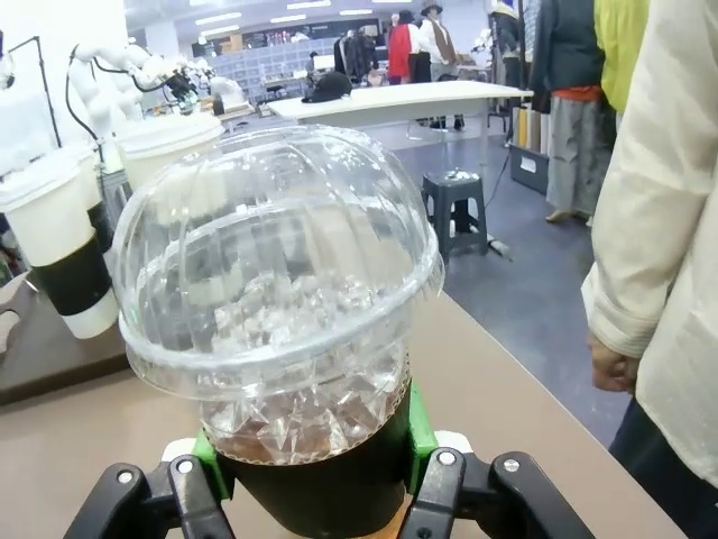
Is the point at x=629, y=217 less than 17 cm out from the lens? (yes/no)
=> No.
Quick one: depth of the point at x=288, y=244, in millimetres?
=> 87 mm.
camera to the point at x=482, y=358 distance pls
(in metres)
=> 0.289 m.
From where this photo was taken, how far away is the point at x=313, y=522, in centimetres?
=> 11.5 cm.
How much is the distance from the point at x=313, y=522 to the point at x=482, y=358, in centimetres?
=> 20.5 cm.
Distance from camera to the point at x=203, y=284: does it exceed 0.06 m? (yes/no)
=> Yes.
